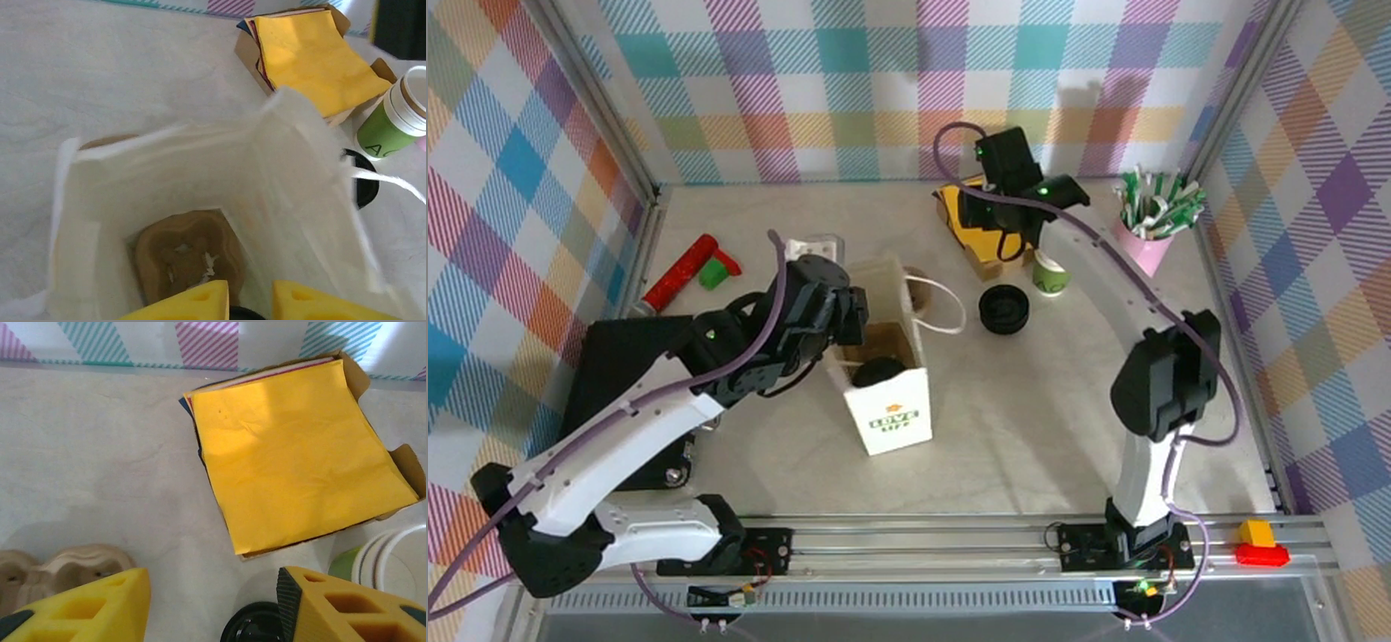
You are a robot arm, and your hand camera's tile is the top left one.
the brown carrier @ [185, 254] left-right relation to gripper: Left
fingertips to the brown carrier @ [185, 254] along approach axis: 203mm
